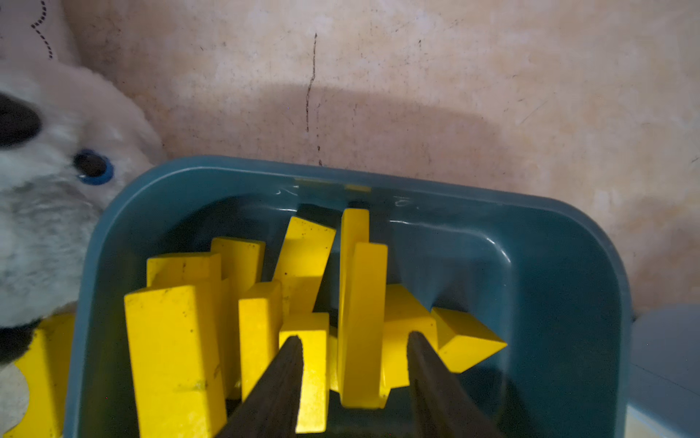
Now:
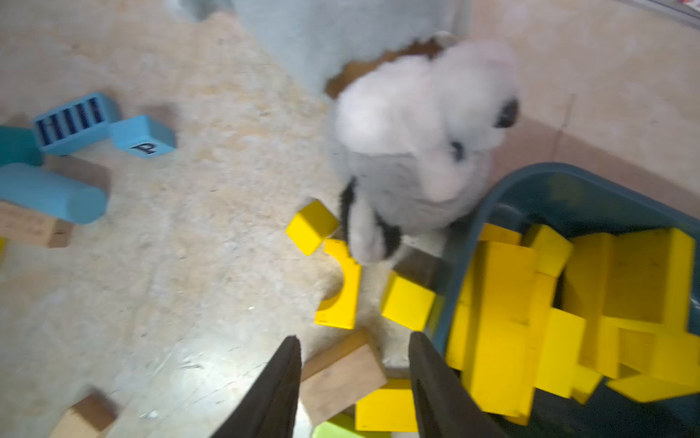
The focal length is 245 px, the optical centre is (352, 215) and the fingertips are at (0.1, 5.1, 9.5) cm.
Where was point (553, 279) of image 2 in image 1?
[267, 298]
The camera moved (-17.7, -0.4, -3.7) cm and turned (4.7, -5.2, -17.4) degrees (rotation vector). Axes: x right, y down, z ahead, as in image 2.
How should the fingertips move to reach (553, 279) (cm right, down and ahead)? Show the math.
Match in image 1: (267, 298)
Lens distortion: small
Without the rotation = (267, 298) rotated by (-4.7, 5.2, 17.4) degrees = (265, 292)
Parallax in x = 265 - 553 = -288 px
Pixels from centre = 265 - 352 = -87 px
Depth = (focal length × move right - pixels from centre × move ahead) / parallax = (245 × (-17.7) - (-87) × (-3.7)) / (-288) = (-4336.5 - 321.9) / (-288) = -4658.4 / (-288) = 16.2 cm
Right of the camera ≈ 13.3 cm
Down from the camera ≈ 3.9 cm
From the fingertips = (right, down, depth) - fingertips = (13.3, 3.9, 16.2) - (0.1, 5.1, 9.5) = (13.2, -1.2, 6.7) cm
Would closing now pinch that exact spot? no
